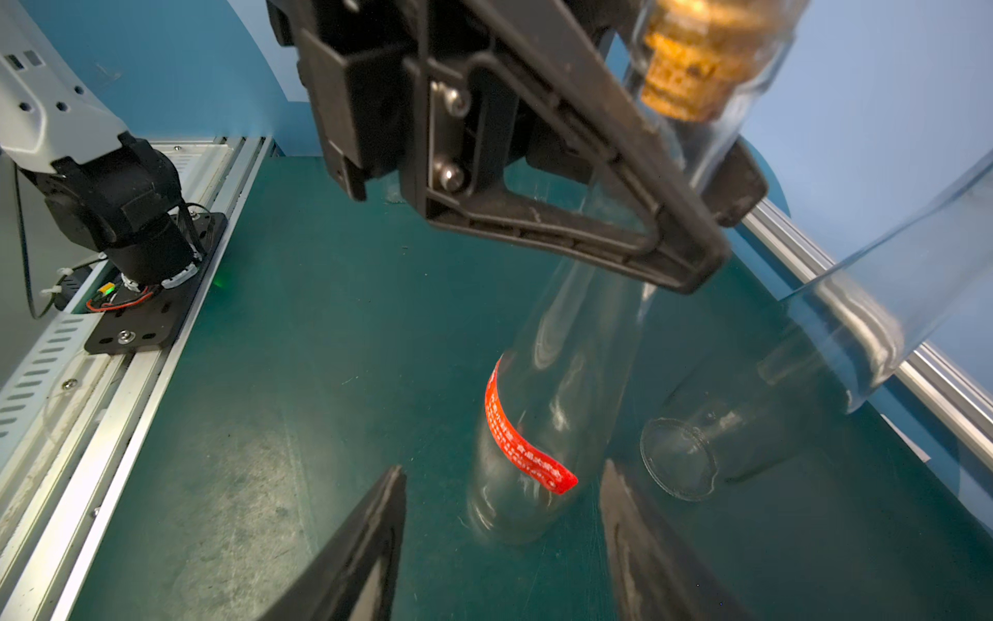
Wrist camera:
[INFO] end effector to the red label seen at x=536, y=464 axial: 6.0 centimetres
[INFO] offset from gripper axis to the bottle seen at x=708, y=50: 4.0 centimetres to the right and 9.6 centimetres up
[INFO] the red label seen at x=536, y=464 offset from gripper (L/R): 1.9 centimetres to the right
[INFO] TCP advance needed to reach the bottle seen at x=708, y=50: 1.6 centimetres
